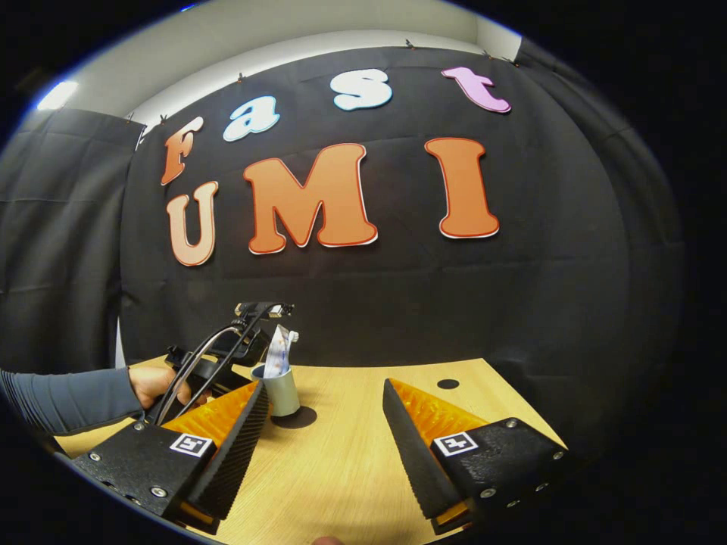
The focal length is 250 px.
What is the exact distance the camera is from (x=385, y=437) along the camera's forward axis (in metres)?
0.309

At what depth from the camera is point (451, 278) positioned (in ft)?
1.795

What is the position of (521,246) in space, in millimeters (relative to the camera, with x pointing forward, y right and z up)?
(500, 391, 74)

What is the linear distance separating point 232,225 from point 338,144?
40.1 cm

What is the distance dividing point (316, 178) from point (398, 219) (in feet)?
0.785

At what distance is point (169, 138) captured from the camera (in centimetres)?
66.4

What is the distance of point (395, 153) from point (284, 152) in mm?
307

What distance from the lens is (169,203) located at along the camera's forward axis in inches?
26.46

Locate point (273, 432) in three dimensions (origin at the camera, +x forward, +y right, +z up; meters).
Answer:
(0.319, -0.144, -0.323)

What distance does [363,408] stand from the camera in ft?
1.353

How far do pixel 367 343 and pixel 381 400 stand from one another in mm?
197

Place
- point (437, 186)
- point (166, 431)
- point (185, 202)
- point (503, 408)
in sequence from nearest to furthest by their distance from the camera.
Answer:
point (166, 431) → point (503, 408) → point (437, 186) → point (185, 202)

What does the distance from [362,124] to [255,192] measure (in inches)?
14.47

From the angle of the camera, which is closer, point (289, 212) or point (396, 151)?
point (396, 151)

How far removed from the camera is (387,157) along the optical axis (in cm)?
53.4

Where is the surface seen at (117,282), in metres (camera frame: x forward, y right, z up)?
(0.614, -1.006, -0.038)

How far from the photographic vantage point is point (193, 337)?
2.278 ft

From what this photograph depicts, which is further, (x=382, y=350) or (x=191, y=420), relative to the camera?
(x=382, y=350)

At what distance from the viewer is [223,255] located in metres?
0.645

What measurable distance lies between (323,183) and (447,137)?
35.2 cm

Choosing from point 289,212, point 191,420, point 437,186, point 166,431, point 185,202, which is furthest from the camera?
point 185,202

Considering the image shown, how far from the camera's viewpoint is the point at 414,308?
0.576 metres
